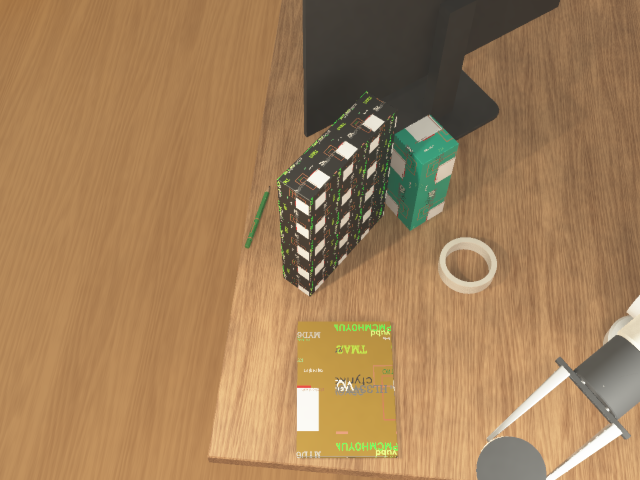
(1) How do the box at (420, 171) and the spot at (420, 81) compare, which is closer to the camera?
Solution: the box at (420, 171)
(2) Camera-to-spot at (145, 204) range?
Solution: 2.40m
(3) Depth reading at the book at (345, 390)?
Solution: 1.24m
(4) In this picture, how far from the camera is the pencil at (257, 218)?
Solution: 1.40m
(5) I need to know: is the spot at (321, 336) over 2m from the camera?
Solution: no
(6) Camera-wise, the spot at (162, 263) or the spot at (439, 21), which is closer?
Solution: the spot at (439, 21)
